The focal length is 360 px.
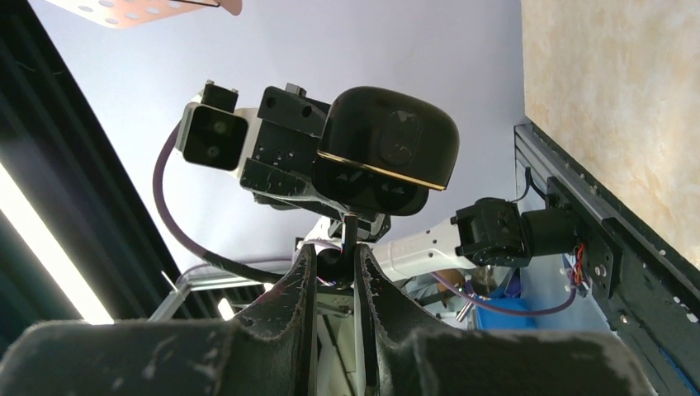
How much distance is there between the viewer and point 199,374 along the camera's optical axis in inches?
1.20

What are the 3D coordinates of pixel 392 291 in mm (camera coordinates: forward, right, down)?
(92, 11, 23)

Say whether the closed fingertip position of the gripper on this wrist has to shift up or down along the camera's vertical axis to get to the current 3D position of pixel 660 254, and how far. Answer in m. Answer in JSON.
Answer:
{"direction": "down", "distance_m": 0.029}

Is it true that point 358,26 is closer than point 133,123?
Yes

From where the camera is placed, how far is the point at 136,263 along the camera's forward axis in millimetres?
2281

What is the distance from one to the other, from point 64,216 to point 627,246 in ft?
8.01

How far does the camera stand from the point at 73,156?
2.01 metres

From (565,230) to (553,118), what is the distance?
168 mm

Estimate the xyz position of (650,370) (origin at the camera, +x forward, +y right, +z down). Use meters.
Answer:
(0.343, 0.292, 0.165)

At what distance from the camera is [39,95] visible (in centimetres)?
187.0

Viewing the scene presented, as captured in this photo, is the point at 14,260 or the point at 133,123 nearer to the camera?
the point at 133,123

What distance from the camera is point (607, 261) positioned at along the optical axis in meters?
0.39

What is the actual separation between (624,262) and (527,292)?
1.621 ft

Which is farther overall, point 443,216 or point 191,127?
point 443,216

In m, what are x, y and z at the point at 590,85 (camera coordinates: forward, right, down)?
(0.387, 0.263, -0.126)

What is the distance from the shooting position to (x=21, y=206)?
66.84 inches

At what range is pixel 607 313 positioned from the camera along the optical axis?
42.0 cm

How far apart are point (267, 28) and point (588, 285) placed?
68.9 cm

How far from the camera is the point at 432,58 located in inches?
26.72

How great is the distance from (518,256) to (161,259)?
2.52 metres

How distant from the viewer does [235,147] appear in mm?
264

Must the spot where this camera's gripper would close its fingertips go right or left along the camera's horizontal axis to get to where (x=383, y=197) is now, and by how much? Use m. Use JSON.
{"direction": "right", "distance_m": 0.019}

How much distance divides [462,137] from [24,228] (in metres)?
2.05

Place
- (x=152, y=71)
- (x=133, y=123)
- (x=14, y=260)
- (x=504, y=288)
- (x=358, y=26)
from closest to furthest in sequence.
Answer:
(x=358, y=26) → (x=152, y=71) → (x=133, y=123) → (x=504, y=288) → (x=14, y=260)

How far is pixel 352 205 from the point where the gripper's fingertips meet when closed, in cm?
2.2

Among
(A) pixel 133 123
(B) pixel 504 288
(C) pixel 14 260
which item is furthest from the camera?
(C) pixel 14 260

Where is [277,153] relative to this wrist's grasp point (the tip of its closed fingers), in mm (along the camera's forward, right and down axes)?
(98, -46, -53)
